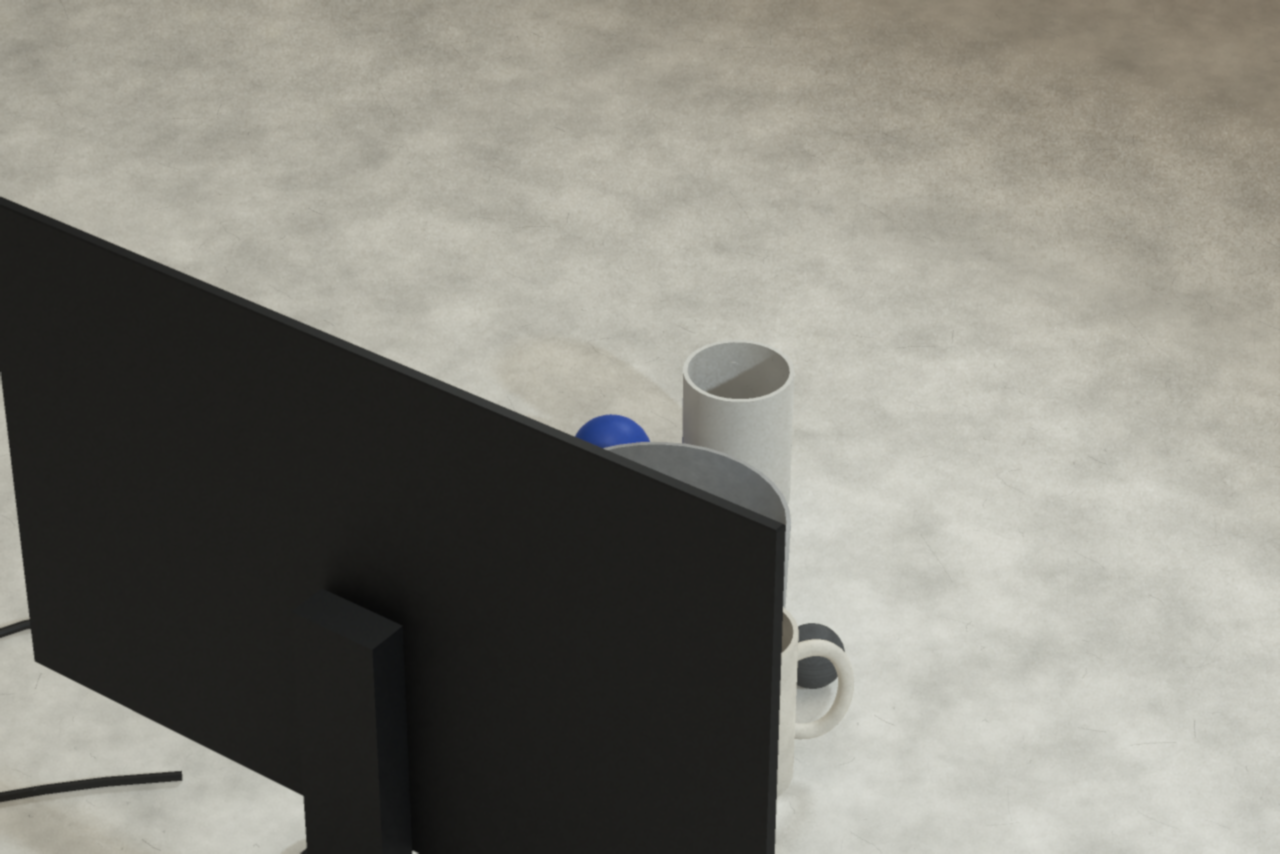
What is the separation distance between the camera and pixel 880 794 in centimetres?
219.3

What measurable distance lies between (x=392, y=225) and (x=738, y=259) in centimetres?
26.8

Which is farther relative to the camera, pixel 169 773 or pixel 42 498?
pixel 169 773

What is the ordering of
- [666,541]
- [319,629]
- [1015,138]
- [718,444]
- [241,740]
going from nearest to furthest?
[666,541] < [319,629] < [241,740] < [718,444] < [1015,138]

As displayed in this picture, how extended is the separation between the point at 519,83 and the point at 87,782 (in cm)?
91.4

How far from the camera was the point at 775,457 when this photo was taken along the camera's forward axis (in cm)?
239.8

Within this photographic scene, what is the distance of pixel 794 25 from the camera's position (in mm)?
3002

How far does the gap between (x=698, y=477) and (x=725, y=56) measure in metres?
0.704

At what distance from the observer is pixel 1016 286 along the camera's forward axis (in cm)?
266.9

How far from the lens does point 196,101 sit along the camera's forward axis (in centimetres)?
289.2

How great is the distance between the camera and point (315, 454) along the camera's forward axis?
1.853 meters

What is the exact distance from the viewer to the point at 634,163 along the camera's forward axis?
2814 mm

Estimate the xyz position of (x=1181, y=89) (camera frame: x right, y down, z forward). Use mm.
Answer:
(441, -275, 2915)

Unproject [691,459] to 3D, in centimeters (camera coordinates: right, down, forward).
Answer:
(3.4, 2.1, 233.5)

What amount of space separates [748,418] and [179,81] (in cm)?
76.1

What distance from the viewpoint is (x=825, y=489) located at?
245.5cm

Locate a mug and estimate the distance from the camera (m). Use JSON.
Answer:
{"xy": [742, 405], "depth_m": 2.362}

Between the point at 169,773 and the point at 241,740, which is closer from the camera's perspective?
the point at 241,740
